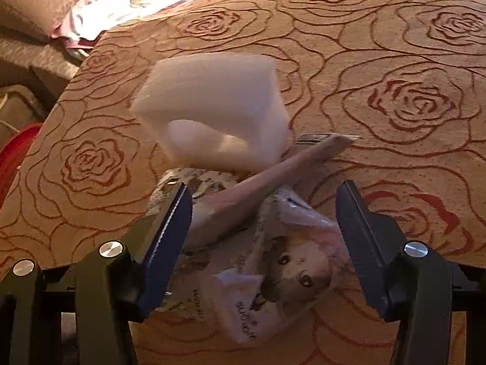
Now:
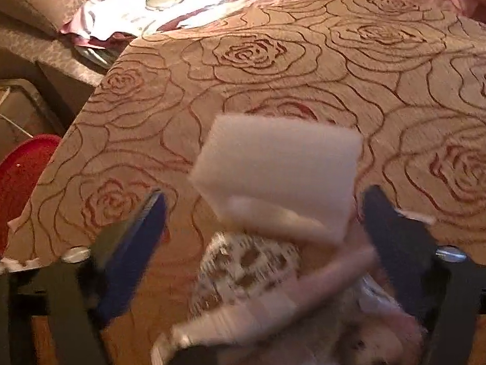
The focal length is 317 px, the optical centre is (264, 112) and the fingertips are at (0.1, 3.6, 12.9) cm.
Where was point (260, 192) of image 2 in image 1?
[185, 112]
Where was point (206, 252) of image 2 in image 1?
[157, 186]
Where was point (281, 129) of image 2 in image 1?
[204, 61]
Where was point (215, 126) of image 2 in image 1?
[154, 69]
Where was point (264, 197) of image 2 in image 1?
[193, 117]
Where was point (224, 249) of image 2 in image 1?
[171, 181]
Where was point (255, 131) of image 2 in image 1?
[184, 66]
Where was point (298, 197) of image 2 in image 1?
[219, 111]
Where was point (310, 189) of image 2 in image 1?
[225, 103]
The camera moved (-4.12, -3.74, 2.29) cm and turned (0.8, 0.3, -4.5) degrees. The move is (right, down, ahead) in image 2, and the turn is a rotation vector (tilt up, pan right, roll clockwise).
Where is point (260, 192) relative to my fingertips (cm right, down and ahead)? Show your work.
Same point in image 1: (185, 112)
Lens distortion: small
Without the rotation = (185, 112) rotated by (-0.8, -0.3, 4.5) degrees = (183, 110)
Shift in y = 110 - 192 = -82 px
Pixels from centre = 110 - 112 = -2 px
Depth = (focal length * move down - pixels from centre * move ahead) / shift = (317 * (-3.74) - (-2) * 2.29) / (-82) = (-1185.58 - (-4.58)) / (-82) = -1181 / (-82) = 14.4 cm
Right of the camera = (x - centre x) * depth / focal length = (260 - 264) * 14.4 / 317 = -0.2 cm
Down from the camera = (y - centre y) * depth / focal length = (192 - 112) * 14.4 / 317 = 3.6 cm
Offset = (right, down, depth) - fingertips = (-0.2, 3.6, 14.4) - (0.1, 3.6, 12.9) = (-0.3, 0.0, 1.5) cm
Between the fingers? no
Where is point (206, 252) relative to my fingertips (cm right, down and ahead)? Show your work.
Same point in image 1: (157, 186)
Lens distortion: too large to triangulate
Depth by eye ~ 17.1 cm
Right of the camera ~ -3.4 cm
Down from the camera ~ 8.2 cm
Offset = (right, down, depth) - fingertips = (-3.4, 8.2, 17.1) - (0.1, 3.6, 12.9) = (-3.5, 4.6, 4.2) cm
Between the fingers? no
